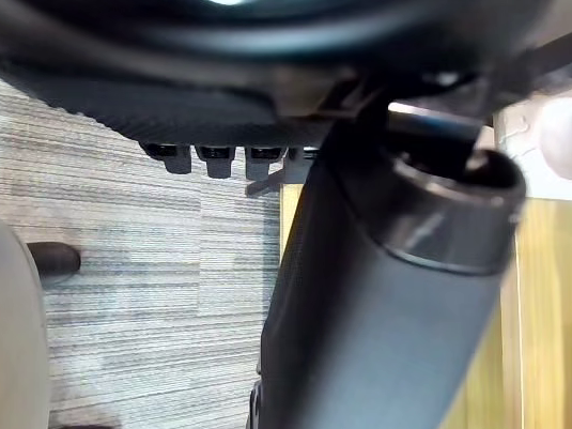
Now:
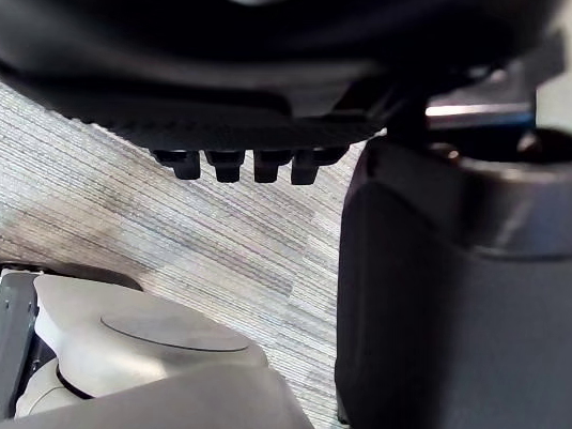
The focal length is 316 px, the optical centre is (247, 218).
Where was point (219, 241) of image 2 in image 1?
[121, 188]
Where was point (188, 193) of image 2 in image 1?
[76, 158]
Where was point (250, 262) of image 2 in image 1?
[155, 195]
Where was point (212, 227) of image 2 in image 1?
[109, 179]
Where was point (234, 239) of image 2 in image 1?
[133, 181]
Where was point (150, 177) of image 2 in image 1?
[35, 157]
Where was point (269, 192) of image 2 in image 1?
hidden
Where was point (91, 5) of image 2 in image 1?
on the gripper
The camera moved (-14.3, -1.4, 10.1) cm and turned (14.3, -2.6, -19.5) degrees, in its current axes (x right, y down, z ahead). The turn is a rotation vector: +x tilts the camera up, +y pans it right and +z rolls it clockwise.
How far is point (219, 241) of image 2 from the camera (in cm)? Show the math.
Same point in image 1: (121, 188)
Lens distortion: small
Corrected for the turn = (121, 188) rotated by (-14.3, 2.6, 19.5) degrees = (142, 228)
Parallax in x = 142 - 219 = -77 px
Pixels from centre = 142 - 247 = -105 px
Depth = (focal length * move right - pixels from centre * move ahead) / parallax = (316 * (-14.3) - (-105) * 10.1) / (-77) = (-4518.8 - (-1060.5)) / (-77) = -3458.3 / (-77) = 44.9 cm
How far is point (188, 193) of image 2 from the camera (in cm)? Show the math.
Same point in image 1: (76, 158)
Lens distortion: small
Corrected for the turn = (76, 158) rotated by (-14.3, 2.6, 19.5) degrees = (115, 188)
Parallax in x = 115 - 188 = -73 px
Pixels from centre = 115 - 247 = -132 px
Depth = (focal length * move right - pixels from centre * move ahead) / parallax = (316 * (-14.3) - (-132) * 10.1) / (-73) = (-4518.8 - (-1333.2)) / (-73) = -3185.6 / (-73) = 43.6 cm
